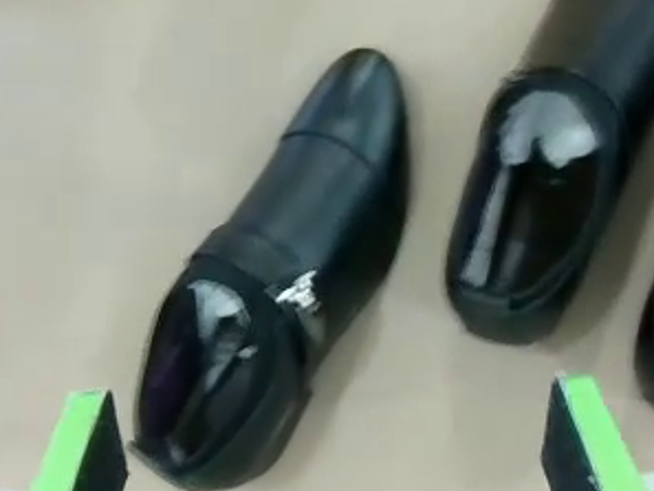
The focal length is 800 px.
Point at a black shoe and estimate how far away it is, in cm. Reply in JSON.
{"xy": [285, 274], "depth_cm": 40.6}
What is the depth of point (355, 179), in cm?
44.3
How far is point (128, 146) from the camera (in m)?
0.560
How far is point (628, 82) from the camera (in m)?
0.369
